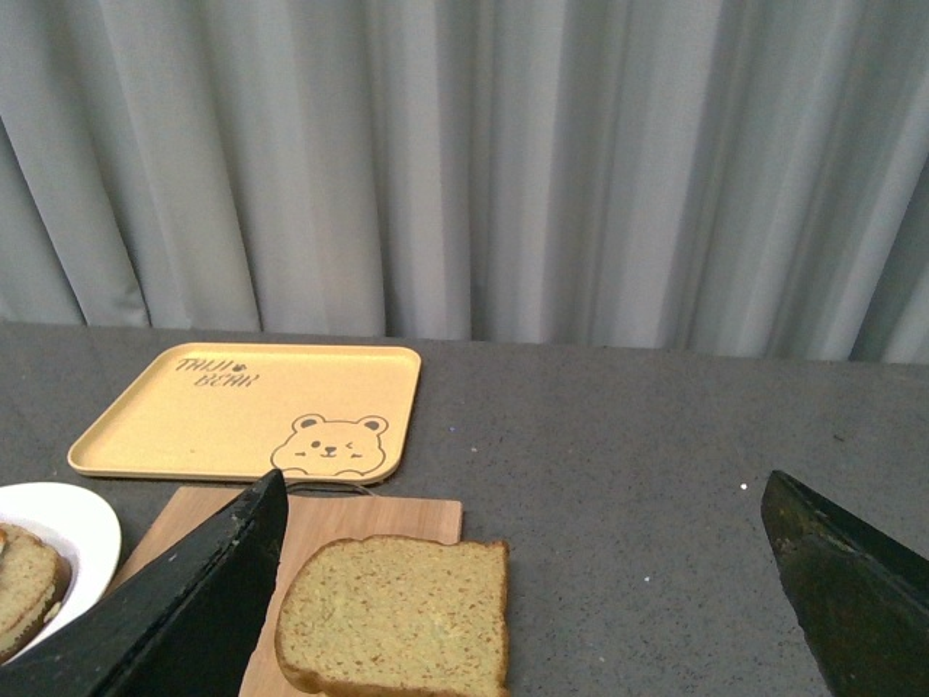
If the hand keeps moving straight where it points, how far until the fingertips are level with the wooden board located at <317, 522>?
9.7 inches

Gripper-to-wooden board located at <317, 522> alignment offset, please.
4.9 inches left, 10.5 inches down

